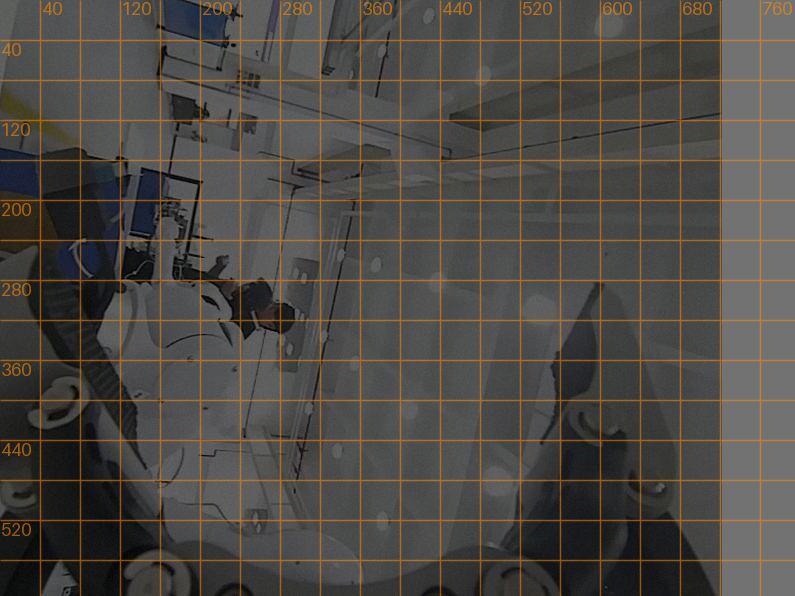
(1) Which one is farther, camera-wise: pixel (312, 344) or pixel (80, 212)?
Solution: Pixel (312, 344).
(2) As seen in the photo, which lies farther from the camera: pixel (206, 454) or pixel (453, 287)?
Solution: Pixel (206, 454).
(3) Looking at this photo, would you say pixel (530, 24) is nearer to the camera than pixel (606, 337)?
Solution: Nope.
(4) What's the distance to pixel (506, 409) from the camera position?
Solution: 5.01 metres.
